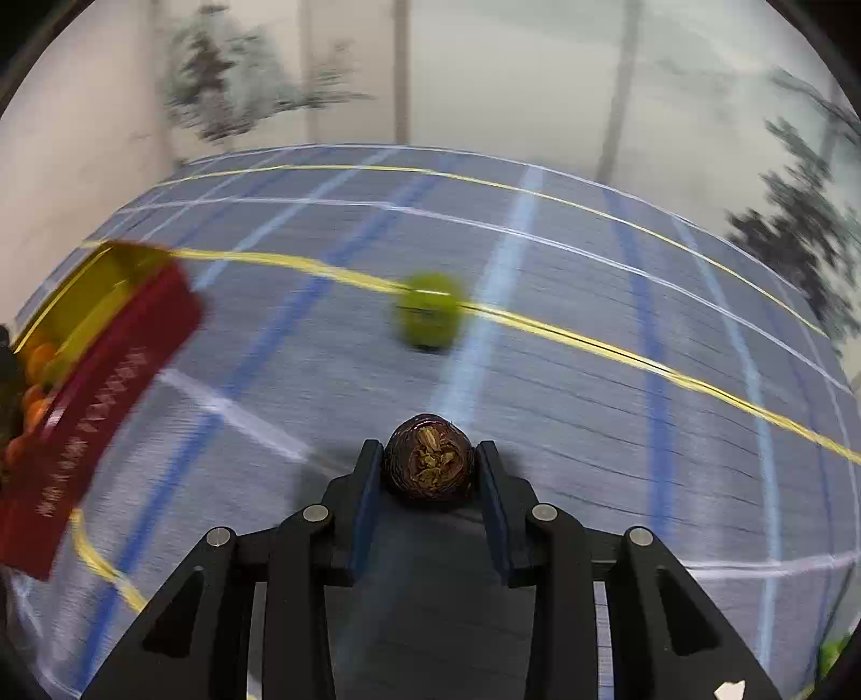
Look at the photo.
(1) Quick one: is the green tomato @ (x=429, y=305) under 5cm wide?
A. No B. Yes
Solution: B.
(2) Estimate the camera's range to the green tomato @ (x=429, y=305).
A. 14.4cm B. 3.0cm C. 6.5cm D. 1.4cm
Solution: A.
(3) how far away is the small dark brown fruit @ (x=429, y=455) from the camera in this shot
A. 10.6cm B. 18.0cm
Solution: A.
